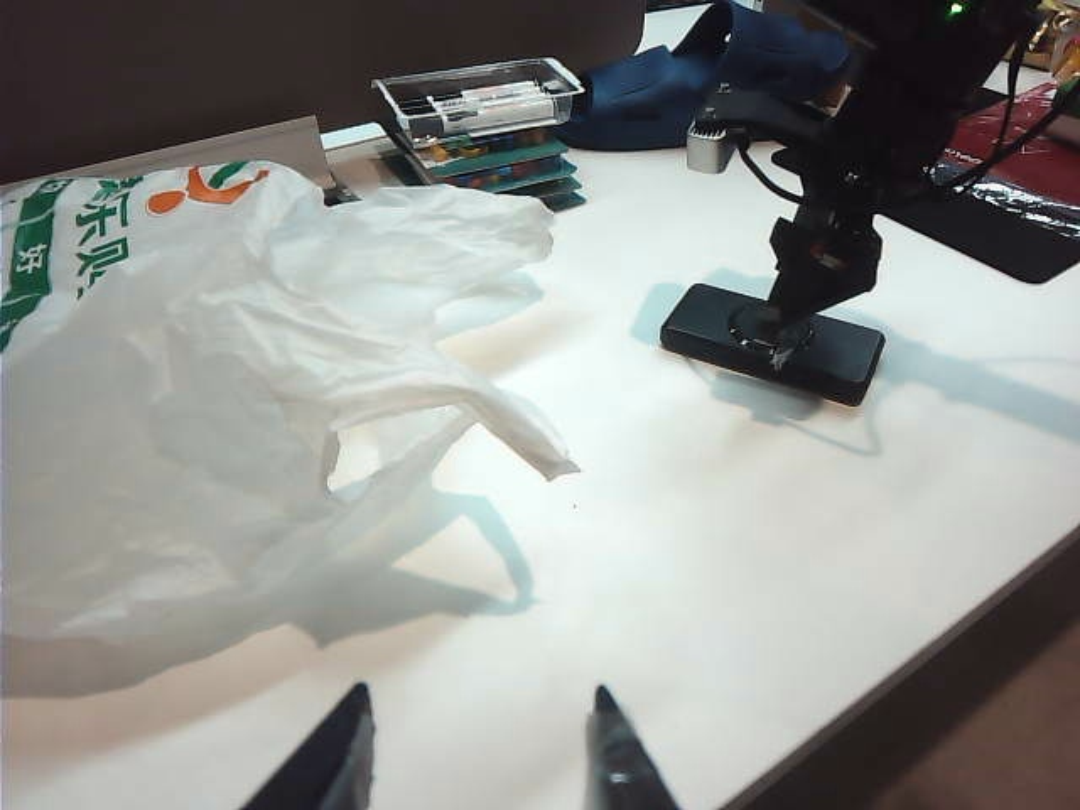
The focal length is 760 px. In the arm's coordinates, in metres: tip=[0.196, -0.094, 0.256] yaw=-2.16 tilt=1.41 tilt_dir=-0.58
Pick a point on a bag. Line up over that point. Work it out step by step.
Bag: pixel (208, 321)
Going straight down, the gripper lands: below the image
Gap right in the image ~ -0.124 m
Gap up in the image ~ 0.191 m
Image right, in the arm's axes = (cos(yaw), sin(yaw)) = (cos(-2.16), sin(-2.16)) = (-0.556, -0.831)
Image up, in the arm's axes = (-sin(yaw), cos(yaw)) = (0.831, -0.556)
Move = gap right * image right + gap up * image up = -0.124 * (-0.556, -0.831) + 0.191 * (0.831, -0.556) = (0.228, -0.003) m
Target = tip + move = (0.196, -0.094) + (0.228, -0.003) = (0.424, -0.097) m
Distance to move = sqrt(0.228**2 + (-0.003)**2) = 0.228 m
Lined up to begin with (within 0.02 m)? 0.228 >= 0.02, so no
